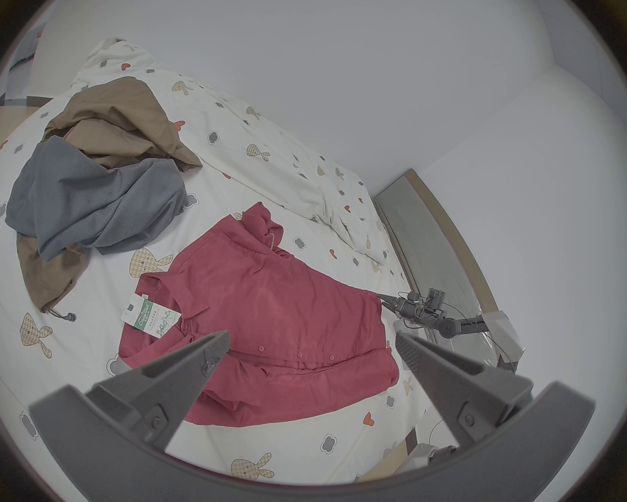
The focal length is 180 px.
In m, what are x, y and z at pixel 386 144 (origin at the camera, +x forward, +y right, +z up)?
(1.016, 0.489, 0.707)

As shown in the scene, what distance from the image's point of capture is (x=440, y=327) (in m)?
0.422

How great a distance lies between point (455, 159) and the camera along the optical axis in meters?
1.068

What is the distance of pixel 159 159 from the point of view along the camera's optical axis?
229 mm

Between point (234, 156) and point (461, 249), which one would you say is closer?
point (234, 156)

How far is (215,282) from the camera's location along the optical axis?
0.318 m

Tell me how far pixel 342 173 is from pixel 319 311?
0.891 metres

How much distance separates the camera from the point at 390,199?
4.411 feet

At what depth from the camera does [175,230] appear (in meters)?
0.301

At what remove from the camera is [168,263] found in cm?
26.8

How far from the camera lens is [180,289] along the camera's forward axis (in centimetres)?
24.3

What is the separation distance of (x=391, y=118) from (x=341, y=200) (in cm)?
66.2

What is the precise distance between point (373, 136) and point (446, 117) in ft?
1.907

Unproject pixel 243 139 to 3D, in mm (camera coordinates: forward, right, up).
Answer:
(505, -232, 371)

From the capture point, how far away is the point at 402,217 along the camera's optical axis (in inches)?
47.92

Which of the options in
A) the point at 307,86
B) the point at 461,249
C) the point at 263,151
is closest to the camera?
the point at 263,151

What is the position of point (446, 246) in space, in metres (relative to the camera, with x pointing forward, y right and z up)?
(0.929, 0.815, 0.024)

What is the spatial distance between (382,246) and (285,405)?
75.9 centimetres

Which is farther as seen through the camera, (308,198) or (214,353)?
(308,198)

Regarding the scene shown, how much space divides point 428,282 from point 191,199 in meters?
1.210

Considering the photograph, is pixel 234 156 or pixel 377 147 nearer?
pixel 234 156

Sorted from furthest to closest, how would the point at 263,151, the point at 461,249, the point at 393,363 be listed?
the point at 461,249 → the point at 263,151 → the point at 393,363

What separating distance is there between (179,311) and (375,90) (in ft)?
3.930
